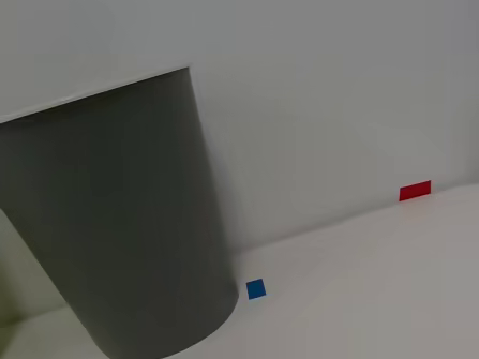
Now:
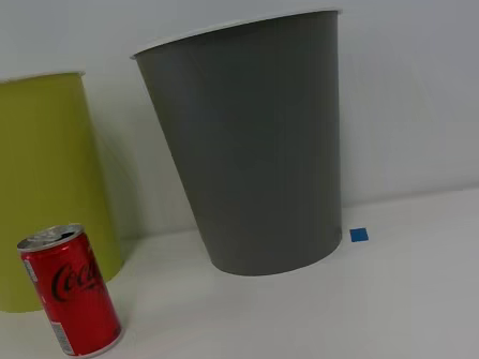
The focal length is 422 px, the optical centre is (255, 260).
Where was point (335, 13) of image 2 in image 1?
[186, 69]
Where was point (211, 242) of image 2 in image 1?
[93, 330]
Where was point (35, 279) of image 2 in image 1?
out of view
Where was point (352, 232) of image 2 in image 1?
[248, 285]
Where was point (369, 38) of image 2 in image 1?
[231, 79]
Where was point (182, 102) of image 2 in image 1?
[20, 189]
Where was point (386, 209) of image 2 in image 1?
[280, 249]
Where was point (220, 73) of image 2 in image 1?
[58, 155]
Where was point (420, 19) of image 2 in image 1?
[280, 57]
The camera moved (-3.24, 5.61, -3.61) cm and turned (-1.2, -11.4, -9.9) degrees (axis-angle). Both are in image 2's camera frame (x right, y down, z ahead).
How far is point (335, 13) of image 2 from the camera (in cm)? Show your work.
Match in image 1: (186, 69)
Lens distortion: small
Without the rotation = (186, 69) rotated by (1.2, 11.4, 9.9) degrees = (305, 57)
Disparity in y = 57 − 13 = 44 px
Pixels from centre = 57 − 260 = -203 px
Depth = (focal length × move down − pixels from centre × move ahead) / disparity = (422 × 5.61 − (-203) × (-3.61)) / 44 = (2367.42 − 732.83) / 44 = 1634.59 / 44 = 37.1 cm
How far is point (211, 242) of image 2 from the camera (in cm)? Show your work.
Match in image 1: (93, 330)
Lens distortion: small
Without the rotation = (93, 330) rotated by (1.2, 11.4, 9.9) degrees = (175, 297)
Disparity in y = 297 − 242 = 55 px
Pixels from centre = 297 − 260 = 37 px
Depth = (focal length × move down − pixels from centre × move ahead) / disparity = (422 × 5.61 − 37 × (-3.61)) / 55 = (2367.42 − (-133.57)) / 55 = 2500.99 / 55 = 45.5 cm
